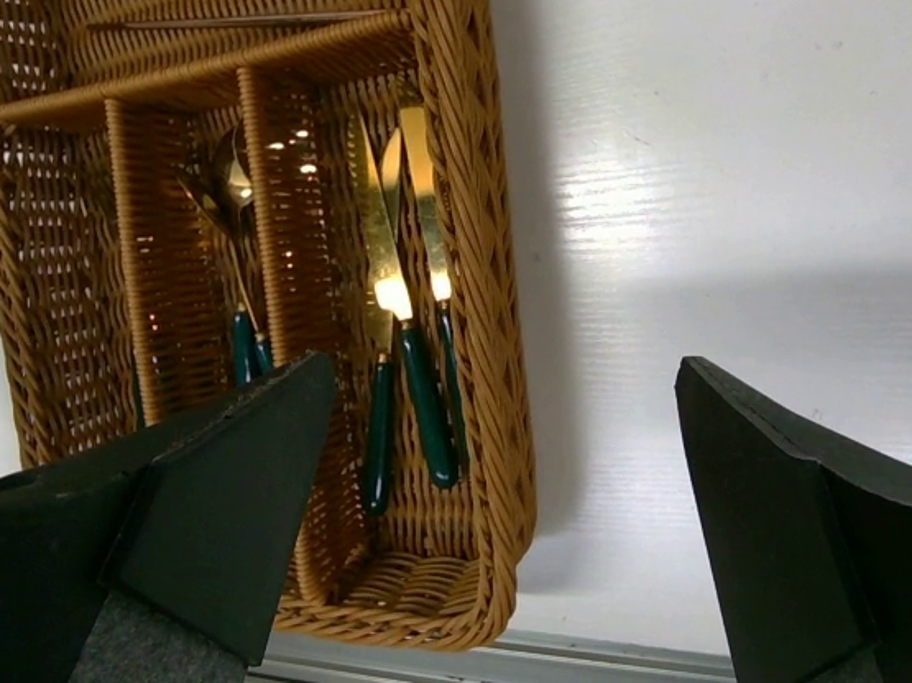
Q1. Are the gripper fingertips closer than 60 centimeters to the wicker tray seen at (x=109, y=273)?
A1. yes

